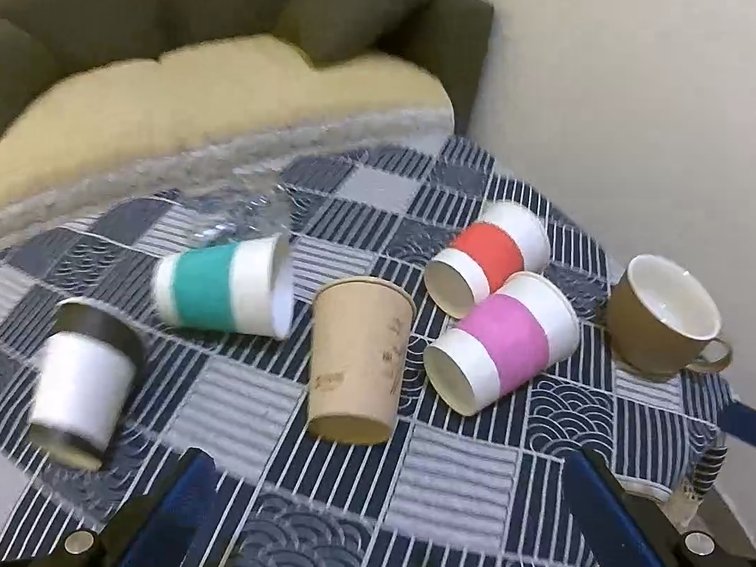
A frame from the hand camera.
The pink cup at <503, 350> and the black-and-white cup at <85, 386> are 26cm apart.
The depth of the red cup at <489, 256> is 32cm.
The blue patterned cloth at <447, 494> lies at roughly 26cm from the camera.
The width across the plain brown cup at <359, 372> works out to 6cm.
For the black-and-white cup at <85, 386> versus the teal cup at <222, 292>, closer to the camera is the black-and-white cup.
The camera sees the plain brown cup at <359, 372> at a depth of 24cm.
